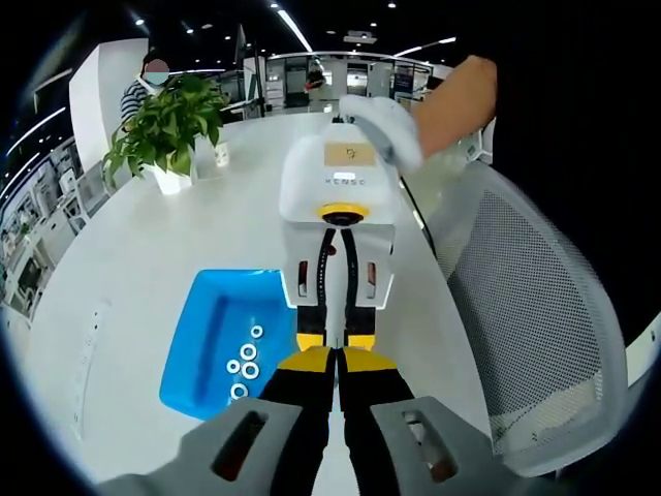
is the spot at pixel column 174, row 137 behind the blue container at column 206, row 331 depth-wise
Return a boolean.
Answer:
true
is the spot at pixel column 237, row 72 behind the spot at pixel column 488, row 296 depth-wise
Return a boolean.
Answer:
true
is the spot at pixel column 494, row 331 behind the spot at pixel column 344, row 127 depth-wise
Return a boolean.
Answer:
true
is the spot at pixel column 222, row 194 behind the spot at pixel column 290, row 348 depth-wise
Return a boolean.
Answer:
true
